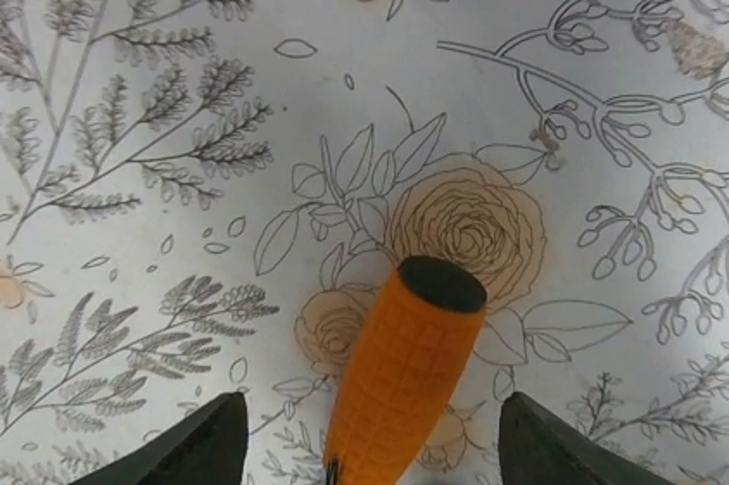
(1) How far must the arm move sideways so the gripper is aligned with the orange screwdriver handle seen at column 415, row 342?
Solution: 1.0 cm right.
(2) How far in front of the end effector tip, along its axis, is the orange screwdriver handle seen at column 415, row 342?
Solution: 1.1 cm.
